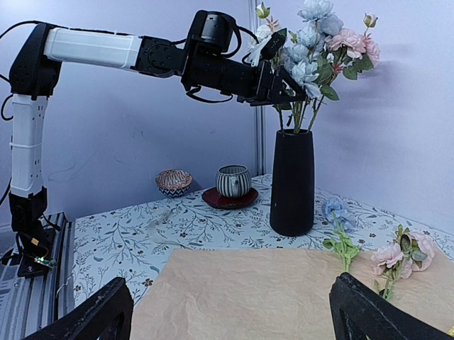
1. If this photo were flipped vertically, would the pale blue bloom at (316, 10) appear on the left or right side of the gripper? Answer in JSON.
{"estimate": "right"}
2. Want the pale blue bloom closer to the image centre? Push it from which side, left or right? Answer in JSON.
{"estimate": "right"}
